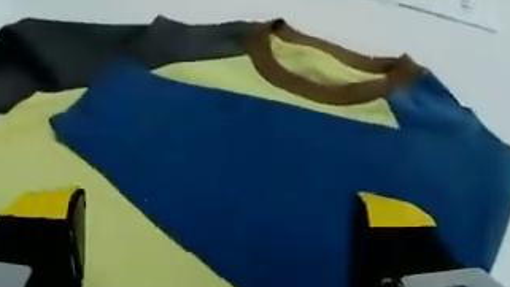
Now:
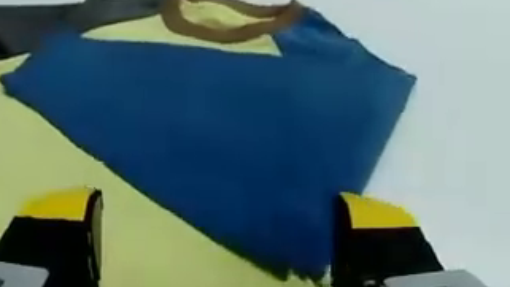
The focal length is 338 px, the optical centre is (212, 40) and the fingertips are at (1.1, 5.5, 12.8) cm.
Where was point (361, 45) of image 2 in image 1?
[476, 117]
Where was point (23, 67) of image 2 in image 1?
[78, 107]
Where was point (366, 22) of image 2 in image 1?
[461, 76]
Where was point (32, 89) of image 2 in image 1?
[92, 142]
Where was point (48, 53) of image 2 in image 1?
[110, 91]
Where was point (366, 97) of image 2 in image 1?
[485, 186]
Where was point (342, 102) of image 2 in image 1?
[464, 193]
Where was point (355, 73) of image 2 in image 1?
[473, 155]
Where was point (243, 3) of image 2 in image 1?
[344, 51]
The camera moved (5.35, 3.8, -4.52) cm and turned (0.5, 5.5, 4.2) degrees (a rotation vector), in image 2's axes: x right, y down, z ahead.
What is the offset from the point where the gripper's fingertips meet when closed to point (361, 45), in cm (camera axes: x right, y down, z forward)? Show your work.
Match in image 1: (476, 117)
Lens distortion: too large to triangulate
Depth by eye ≈ 23.4 cm
Right of the camera ≈ 11.1 cm
Down from the camera ≈ 0.4 cm
Offset = (right, down, depth) - fingertips = (11.1, 0.4, 23.4) - (1.1, 5.5, 12.8) = (10.0, -5.1, 10.6) cm
Would the fingertips close on that exact spot? no
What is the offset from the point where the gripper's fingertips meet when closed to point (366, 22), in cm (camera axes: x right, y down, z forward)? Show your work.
Match in image 1: (461, 76)
Lens distortion: too large to triangulate
Depth by eye ≈ 26.5 cm
Right of the camera ≈ 13.0 cm
Down from the camera ≈ -1.5 cm
Offset = (right, down, depth) - fingertips = (13.0, -1.5, 26.5) - (1.1, 5.5, 12.8) = (11.9, -7.0, 13.7) cm
Would the fingertips close on that exact spot? no
